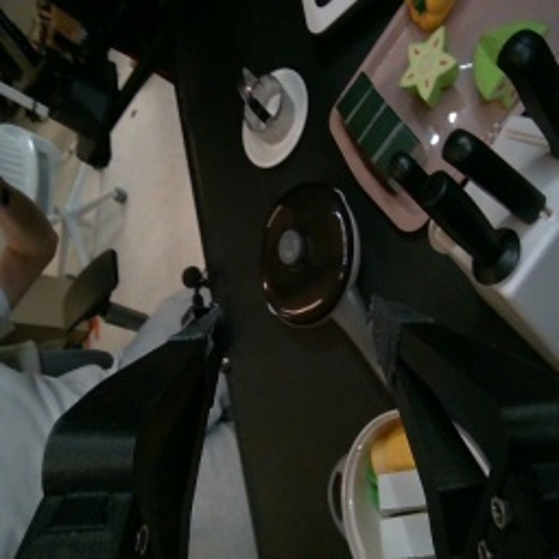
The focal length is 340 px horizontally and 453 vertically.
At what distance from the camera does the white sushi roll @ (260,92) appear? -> Roughly 0.404 meters.
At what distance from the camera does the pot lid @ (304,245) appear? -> Roughly 0.336 meters.
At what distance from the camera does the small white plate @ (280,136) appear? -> Roughly 0.419 meters.
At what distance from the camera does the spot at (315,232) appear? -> Roughly 0.343 meters.
